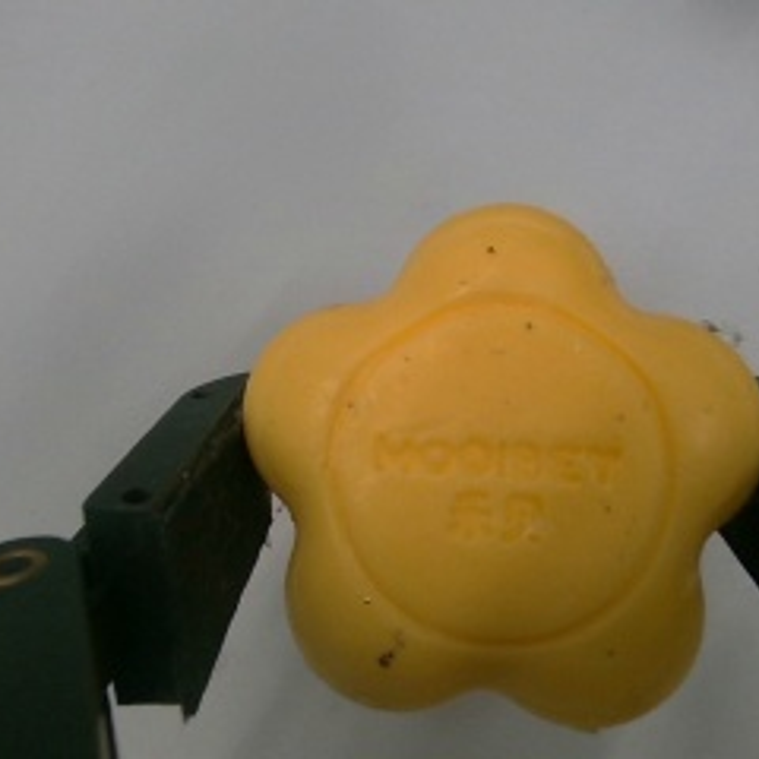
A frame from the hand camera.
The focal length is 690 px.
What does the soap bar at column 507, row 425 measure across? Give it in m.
0.050m
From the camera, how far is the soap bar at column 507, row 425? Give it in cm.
6.7cm
